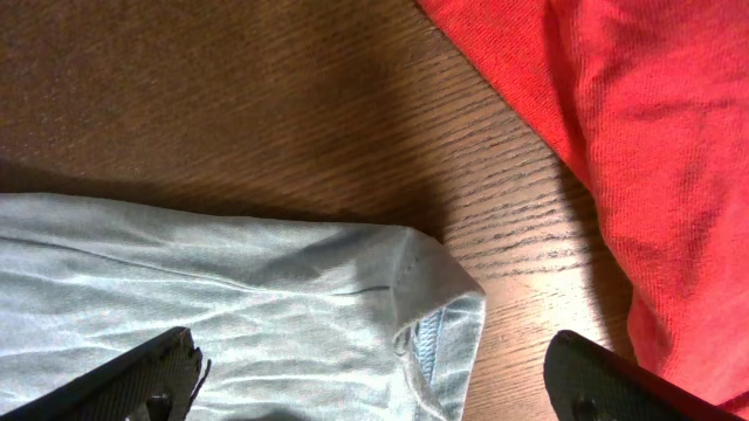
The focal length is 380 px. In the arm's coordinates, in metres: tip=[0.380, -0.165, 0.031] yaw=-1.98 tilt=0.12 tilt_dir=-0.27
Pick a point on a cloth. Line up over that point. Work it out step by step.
Cloth: pixel (329, 309)
Going straight down, the gripper lands at: (373, 275)
Error right in the image ≈ -0.016 m
Error up in the image ≈ -0.013 m
Image right, in the arm's axes = (cos(yaw), sin(yaw)) = (cos(-1.98), sin(-1.98)) = (-0.398, -0.917)
Image up, in the arm's axes = (-sin(yaw), cos(yaw)) = (0.917, -0.398)
Move = error right × image right + error up × image up = -0.016 × (-0.398, -0.917) + (-0.013) × (0.917, -0.398) = (-0.006, 0.020) m
Target = tip + move = (0.380, -0.165) + (-0.006, 0.020) = (0.374, -0.145) m
Distance to move = √((-0.006)² + 0.020²) = 0.021 m
Already lined up (within 0.02 m)? 0.021 ≥ 0.02, so no
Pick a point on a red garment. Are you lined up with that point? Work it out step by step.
Red garment: pixel (620, 74)
Going straight down, the gripper lands at: (373, 275)
Error right in the image ≈ 0.062 m
Error up in the image ≈ 0.066 m
Image right, in the arm's axes = (cos(yaw), sin(yaw)) = (cos(-1.98), sin(-1.98)) = (-0.398, -0.917)
Image up, in the arm's axes = (-sin(yaw), cos(yaw)) = (0.917, -0.398)
Move = error right × image right + error up × image up = 0.062 × (-0.398, -0.917) + 0.066 × (0.917, -0.398) = (0.036, -0.083) m
Target = tip + move = (0.380, -0.165) + (0.036, -0.083) = (0.416, -0.248) m
Distance to move = √(0.036² + (-0.083)²) = 0.090 m
Lined up (within 0.02 m)? 0.090 ≥ 0.02, so no
